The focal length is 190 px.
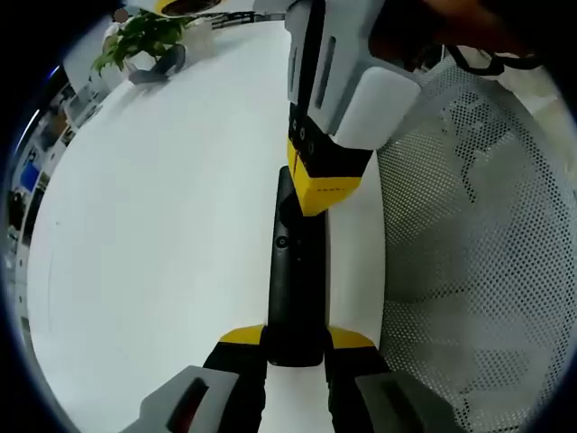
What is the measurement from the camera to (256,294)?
0.134 m

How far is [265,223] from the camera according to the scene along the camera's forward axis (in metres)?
0.152

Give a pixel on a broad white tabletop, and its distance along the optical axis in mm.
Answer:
[162,225], 149 mm

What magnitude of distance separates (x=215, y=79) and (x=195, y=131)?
0.159 meters

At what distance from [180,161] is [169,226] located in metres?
0.078

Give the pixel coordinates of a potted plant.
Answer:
[144,38]

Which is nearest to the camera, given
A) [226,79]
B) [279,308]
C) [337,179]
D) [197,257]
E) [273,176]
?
[337,179]

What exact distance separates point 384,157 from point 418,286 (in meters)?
0.126

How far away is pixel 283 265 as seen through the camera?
130mm

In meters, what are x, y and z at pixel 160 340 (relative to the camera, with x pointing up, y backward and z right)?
(-0.098, -0.115, -0.122)

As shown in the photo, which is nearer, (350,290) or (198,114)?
(350,290)

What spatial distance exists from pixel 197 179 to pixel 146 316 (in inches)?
5.62

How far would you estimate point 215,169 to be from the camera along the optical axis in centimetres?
17.0

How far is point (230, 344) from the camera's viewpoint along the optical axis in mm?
75

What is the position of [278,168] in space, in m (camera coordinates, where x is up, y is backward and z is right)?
(0.057, -0.169, -0.018)

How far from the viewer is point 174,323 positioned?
4.79 inches

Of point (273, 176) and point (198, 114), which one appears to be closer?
point (273, 176)

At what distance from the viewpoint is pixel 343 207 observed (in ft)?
0.514

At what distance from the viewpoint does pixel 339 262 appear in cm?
14.2
